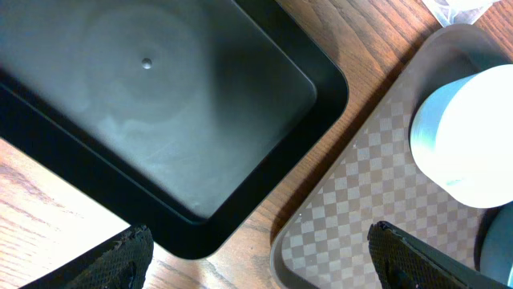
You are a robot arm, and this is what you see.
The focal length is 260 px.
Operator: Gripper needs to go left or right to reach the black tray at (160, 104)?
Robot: left
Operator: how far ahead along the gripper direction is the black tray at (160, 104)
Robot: 135 millimeters
